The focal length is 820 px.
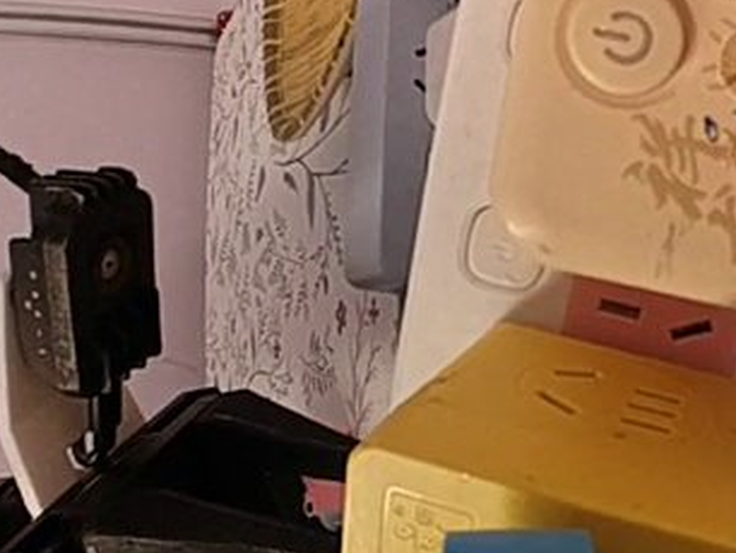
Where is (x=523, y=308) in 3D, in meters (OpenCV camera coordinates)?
(0.029, 0.006, 0.154)

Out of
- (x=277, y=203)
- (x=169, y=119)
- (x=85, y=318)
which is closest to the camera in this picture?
(x=85, y=318)

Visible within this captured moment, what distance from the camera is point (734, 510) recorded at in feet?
0.311

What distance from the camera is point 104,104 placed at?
0.850m

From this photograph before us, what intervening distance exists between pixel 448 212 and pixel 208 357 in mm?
653

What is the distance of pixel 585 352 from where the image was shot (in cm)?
14.1

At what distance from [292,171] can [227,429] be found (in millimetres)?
316

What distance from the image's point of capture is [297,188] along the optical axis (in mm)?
519

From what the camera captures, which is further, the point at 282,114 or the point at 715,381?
the point at 282,114

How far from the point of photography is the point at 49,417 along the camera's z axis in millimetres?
211

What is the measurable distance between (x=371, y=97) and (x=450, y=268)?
0.144 m

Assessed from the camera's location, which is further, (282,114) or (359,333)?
(282,114)

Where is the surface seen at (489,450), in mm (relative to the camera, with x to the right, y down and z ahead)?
(16, 23, 107)

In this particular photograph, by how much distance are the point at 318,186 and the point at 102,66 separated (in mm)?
496

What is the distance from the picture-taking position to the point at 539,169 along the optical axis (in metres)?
0.098

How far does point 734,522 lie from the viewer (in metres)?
0.092

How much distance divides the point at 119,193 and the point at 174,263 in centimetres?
66.9

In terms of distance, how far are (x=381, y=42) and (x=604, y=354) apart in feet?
0.568

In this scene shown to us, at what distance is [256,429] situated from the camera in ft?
0.745

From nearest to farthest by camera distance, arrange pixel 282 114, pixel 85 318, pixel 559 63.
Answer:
pixel 559 63, pixel 85 318, pixel 282 114

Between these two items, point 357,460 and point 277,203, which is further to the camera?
point 277,203

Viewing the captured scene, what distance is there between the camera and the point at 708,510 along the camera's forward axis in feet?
0.310

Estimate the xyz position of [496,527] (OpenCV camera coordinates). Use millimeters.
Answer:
(16, 32, 100)
